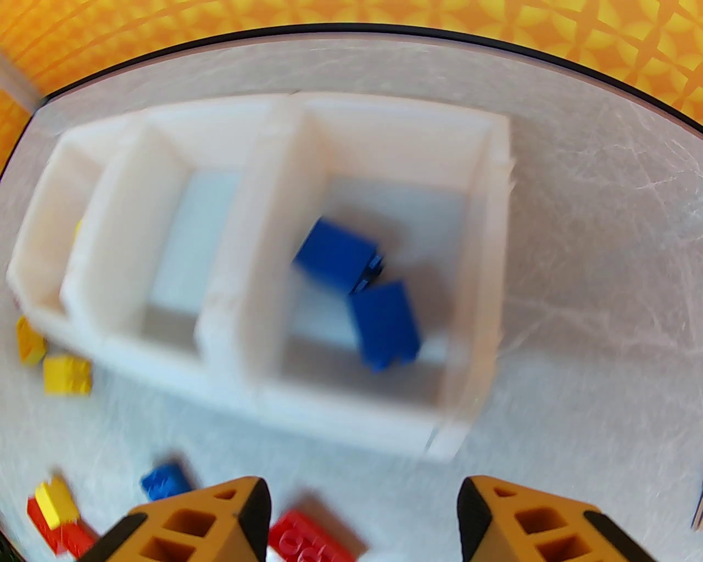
With a barrier placed midway between the red lego at (x=296, y=537) and the dark blue lego at (x=167, y=481), which side of it in the image, left or right, would the arm reach to grab the dark blue lego at (x=167, y=481)?
A) right
B) left
B)
To touch the dark blue lego at (x=167, y=481) and then the red lego at (x=296, y=537), should the gripper travel to the left or right?
A) left
B) right
B)
